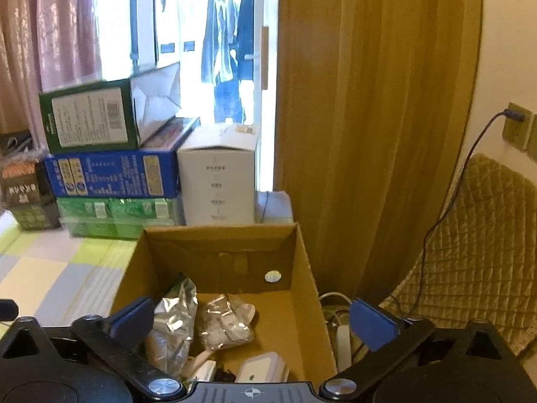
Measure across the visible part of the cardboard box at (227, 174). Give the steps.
Physical size ≈ 12.9 cm
Edge pixels: (180, 175), (255, 174)
Size in pixels = sqrt((255 - 180)^2 + (175 - 174)^2) = 75 px
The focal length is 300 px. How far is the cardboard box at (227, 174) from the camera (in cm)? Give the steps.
Distance = focal length * physical size / size in pixels = 300 * 12.9 / 75 = 51.6 cm
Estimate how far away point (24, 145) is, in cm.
128.2
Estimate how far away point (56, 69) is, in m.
1.210
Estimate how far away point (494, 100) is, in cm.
48.1
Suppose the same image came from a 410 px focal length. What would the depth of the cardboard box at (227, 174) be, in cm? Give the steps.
Distance = focal length * physical size / size in pixels = 410 * 12.9 / 75 = 70.5 cm
